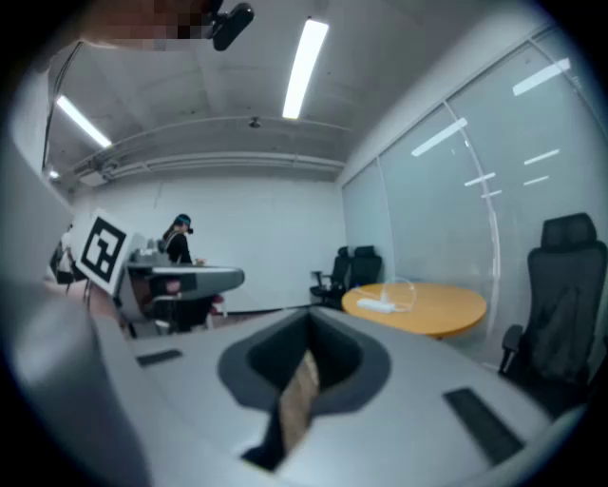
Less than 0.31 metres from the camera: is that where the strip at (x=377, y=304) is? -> no
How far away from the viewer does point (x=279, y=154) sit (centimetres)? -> 213.5 centimetres
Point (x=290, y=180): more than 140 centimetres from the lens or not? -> yes
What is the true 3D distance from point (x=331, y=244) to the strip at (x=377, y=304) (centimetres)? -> 206.2 centimetres
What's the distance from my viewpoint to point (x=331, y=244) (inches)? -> 109.6 inches
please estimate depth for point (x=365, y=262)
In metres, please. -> 1.924 metres
